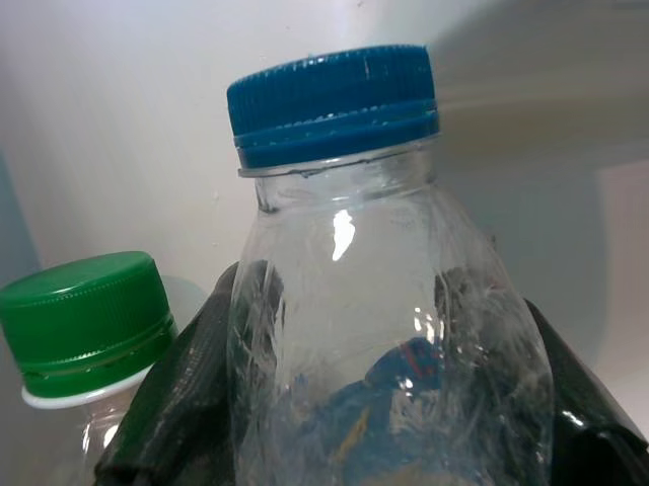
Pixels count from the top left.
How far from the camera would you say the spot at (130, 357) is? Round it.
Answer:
3 in.
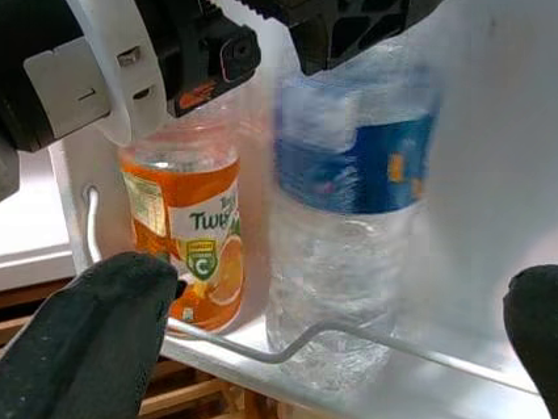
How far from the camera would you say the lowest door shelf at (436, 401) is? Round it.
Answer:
9 in.
